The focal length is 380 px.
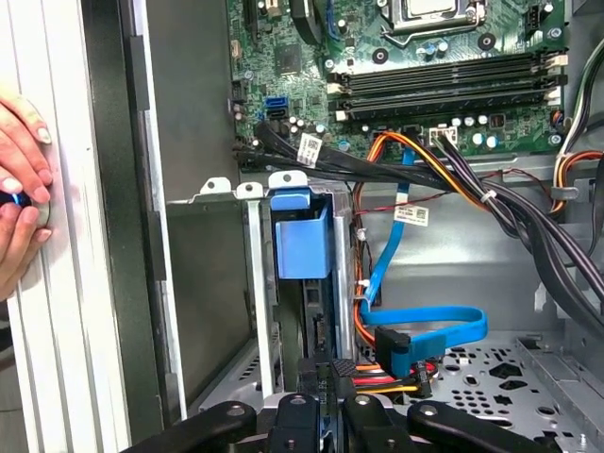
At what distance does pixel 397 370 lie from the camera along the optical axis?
12.8 centimetres

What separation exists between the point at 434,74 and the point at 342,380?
23.4cm

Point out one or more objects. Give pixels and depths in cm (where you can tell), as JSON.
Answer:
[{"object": "disk", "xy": [302, 247], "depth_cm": 16.7}, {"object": "blue data cable", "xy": [457, 334]}]

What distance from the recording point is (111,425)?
1.307 feet

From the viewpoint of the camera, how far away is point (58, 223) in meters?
0.384

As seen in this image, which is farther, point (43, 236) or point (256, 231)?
point (43, 236)

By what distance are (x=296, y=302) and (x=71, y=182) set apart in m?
0.317

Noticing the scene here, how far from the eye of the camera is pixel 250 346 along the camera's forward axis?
0.992 feet

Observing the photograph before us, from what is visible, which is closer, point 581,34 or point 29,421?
point 581,34

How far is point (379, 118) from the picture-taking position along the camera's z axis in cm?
28.5

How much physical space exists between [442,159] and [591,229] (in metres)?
0.097

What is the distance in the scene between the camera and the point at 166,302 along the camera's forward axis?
173mm

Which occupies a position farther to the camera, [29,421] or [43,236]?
[29,421]

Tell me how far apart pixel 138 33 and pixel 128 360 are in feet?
0.483

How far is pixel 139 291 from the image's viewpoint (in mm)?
168

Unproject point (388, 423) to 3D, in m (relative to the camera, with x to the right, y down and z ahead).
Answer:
(0.024, 0.052, 0.102)

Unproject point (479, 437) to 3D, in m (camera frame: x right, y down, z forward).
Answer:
(0.047, 0.053, 0.096)

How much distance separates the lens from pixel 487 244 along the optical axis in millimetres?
300
